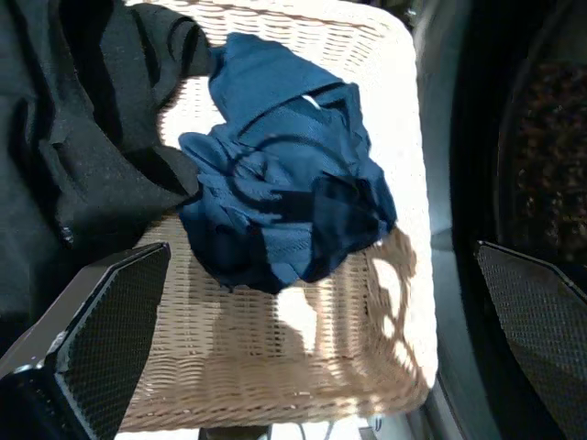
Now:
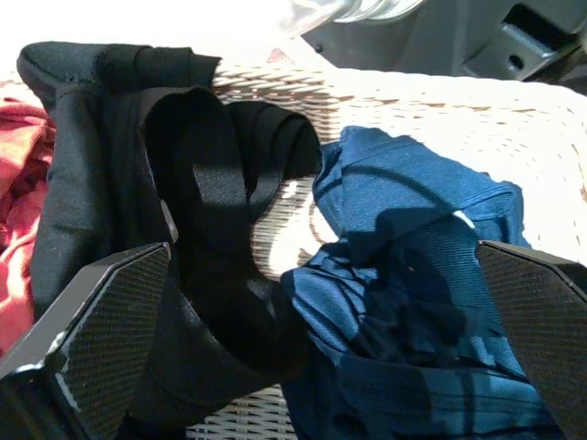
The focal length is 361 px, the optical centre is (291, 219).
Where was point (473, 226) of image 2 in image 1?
[319, 108]
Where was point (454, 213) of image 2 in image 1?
[303, 96]
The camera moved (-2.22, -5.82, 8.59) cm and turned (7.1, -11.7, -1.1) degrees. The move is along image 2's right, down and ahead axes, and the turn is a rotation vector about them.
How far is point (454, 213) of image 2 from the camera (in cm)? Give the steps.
Match in image 1: (303, 96)
Lens distortion: small
Corrected for the turn = (303, 96) rotated by (-7.1, 11.7, 1.1) degrees = (379, 143)
Parallax in x = 379 - 454 = -75 px
Pixels from centre = 379 - 291 = 88 px
Depth = (focal length · move right - pixels from centre · move ahead) / parallax = (361 · (-2.22) - 88 · 8.59) / (-75) = (-801.42 - 755.92) / (-75) = -1557.34 / (-75) = 20.8 cm
